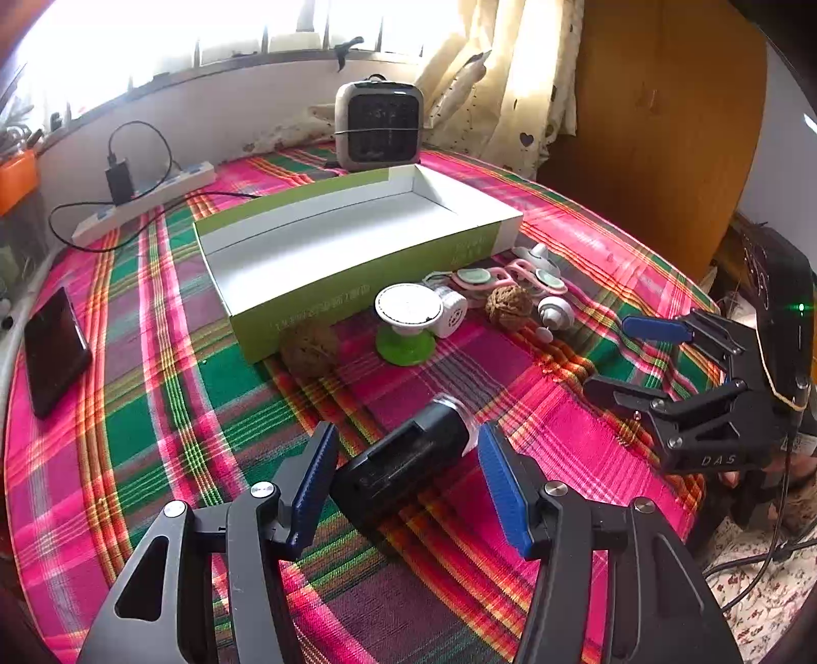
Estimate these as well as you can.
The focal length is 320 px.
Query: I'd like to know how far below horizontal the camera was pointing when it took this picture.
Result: 45°
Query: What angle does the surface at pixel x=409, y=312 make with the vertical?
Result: 90°
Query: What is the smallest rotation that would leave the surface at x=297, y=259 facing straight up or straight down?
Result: 1°
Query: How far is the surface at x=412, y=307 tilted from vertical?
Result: 90°
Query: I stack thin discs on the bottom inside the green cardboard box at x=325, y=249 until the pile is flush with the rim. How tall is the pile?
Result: 3 centimetres
